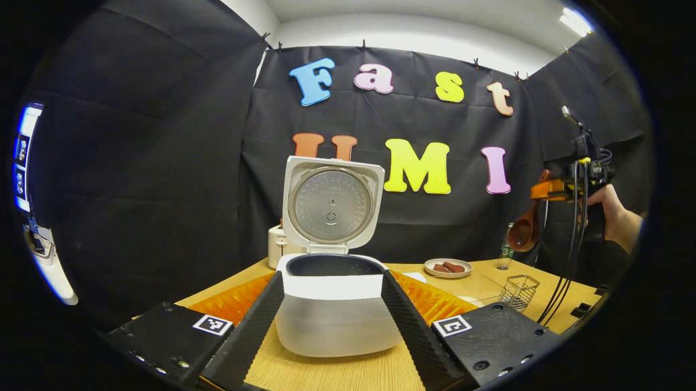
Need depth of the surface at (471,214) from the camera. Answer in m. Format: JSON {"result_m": 0.901}
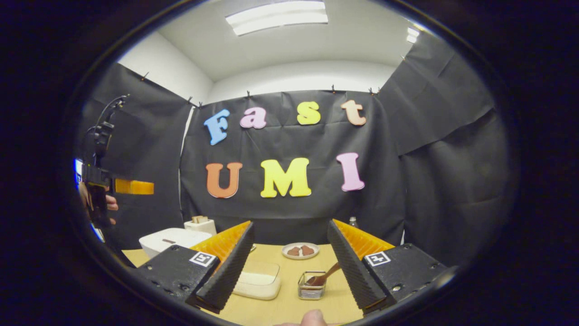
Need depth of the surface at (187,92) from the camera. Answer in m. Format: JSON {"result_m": 1.293}
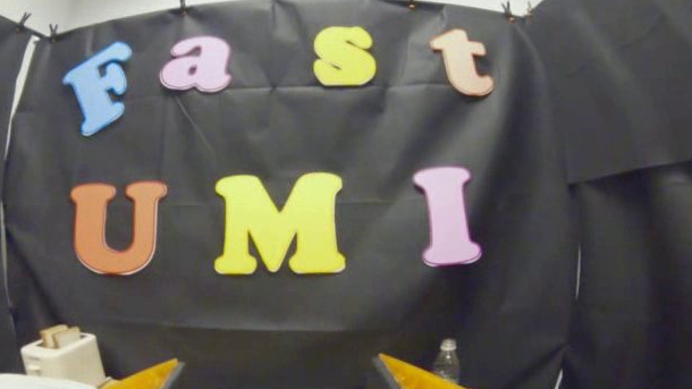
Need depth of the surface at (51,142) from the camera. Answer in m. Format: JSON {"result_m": 0.854}
